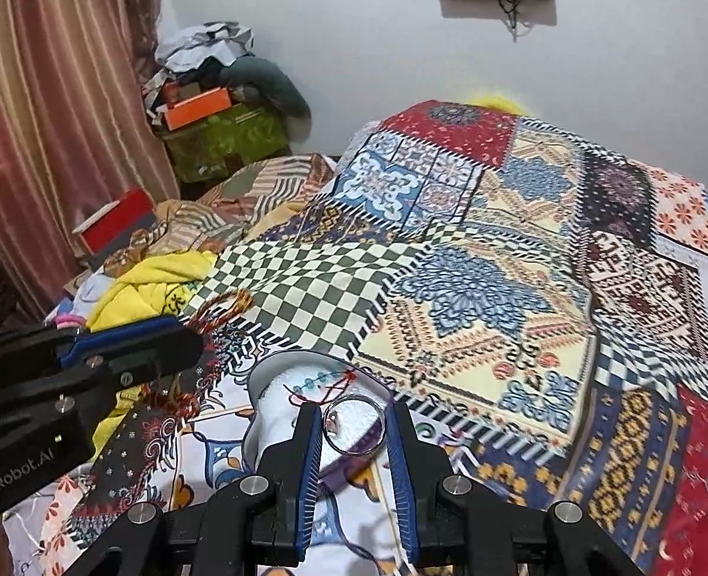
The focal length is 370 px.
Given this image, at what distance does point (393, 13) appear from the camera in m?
1.131

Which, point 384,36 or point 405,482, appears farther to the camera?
point 384,36

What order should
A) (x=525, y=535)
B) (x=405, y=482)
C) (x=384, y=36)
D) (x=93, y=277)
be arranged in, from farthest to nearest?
(x=384, y=36) > (x=93, y=277) > (x=405, y=482) > (x=525, y=535)

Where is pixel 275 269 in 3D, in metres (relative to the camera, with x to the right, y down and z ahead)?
(-0.085, -0.021, 0.396)

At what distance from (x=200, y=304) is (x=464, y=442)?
0.321 meters

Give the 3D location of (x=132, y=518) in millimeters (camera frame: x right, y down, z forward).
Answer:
(-47, 48, 56)

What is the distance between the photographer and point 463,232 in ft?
1.531

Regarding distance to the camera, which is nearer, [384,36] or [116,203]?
[116,203]

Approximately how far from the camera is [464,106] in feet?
2.209

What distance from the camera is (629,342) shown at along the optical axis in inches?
11.04

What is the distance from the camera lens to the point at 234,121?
1.429m

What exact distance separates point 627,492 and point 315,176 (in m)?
0.998

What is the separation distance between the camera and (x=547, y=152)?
0.576 metres

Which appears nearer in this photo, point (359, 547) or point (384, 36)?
point (359, 547)

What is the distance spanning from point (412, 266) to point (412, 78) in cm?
128.4

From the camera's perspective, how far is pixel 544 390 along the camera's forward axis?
219mm

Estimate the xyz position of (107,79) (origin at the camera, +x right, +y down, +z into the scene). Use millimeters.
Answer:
(-1171, -1054, 1274)

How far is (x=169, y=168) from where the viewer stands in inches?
64.00

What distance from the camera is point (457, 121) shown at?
2.085 ft

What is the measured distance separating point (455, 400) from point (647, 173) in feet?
2.132

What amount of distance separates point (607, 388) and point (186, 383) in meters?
0.343

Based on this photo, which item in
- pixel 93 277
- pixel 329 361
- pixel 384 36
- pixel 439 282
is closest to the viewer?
pixel 329 361

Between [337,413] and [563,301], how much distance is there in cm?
23.7
